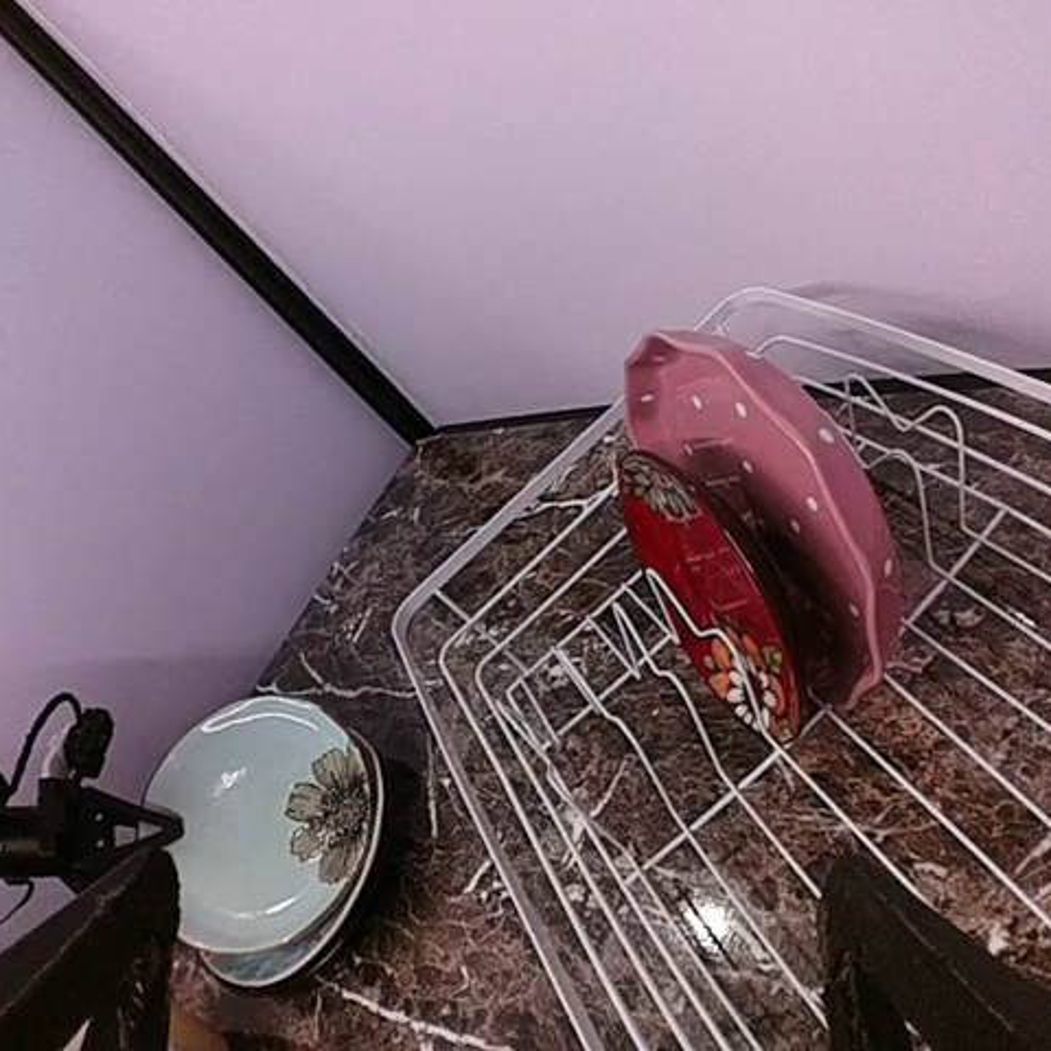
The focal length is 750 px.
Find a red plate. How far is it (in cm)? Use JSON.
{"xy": [706, 557], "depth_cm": 34.8}
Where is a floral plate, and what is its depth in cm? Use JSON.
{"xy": [268, 787], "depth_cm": 53.6}
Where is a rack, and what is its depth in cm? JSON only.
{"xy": [1028, 771], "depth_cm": 26.3}
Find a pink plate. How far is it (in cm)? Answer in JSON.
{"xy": [710, 406], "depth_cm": 33.2}
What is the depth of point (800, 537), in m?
0.296
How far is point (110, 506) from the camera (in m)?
0.706
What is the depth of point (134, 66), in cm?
59.6
